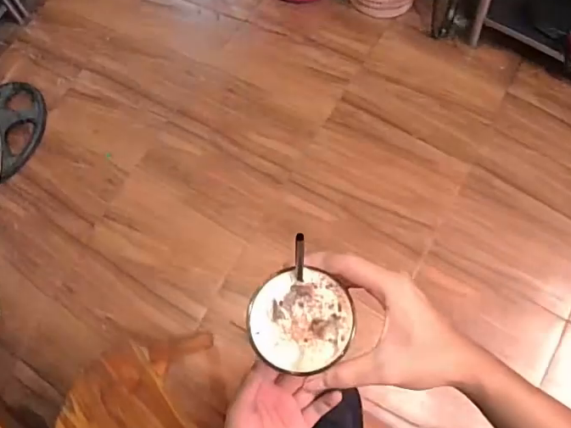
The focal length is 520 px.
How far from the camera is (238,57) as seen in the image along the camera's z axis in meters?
1.912

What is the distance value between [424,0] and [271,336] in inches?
70.39

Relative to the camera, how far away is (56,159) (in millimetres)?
1846

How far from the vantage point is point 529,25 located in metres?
1.646

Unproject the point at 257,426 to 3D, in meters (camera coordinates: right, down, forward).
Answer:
(-0.027, 0.193, 0.449)

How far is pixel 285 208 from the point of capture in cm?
165.9

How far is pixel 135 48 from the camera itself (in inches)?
77.48

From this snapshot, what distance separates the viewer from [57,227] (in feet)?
5.649

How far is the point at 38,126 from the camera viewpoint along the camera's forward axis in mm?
1869

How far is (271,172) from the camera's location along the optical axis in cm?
172.8

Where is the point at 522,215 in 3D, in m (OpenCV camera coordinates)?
(0.761, -0.006, 1.561)

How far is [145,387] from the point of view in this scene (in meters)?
1.095

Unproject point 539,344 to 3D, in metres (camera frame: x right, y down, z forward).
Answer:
(0.782, 0.393, 1.436)
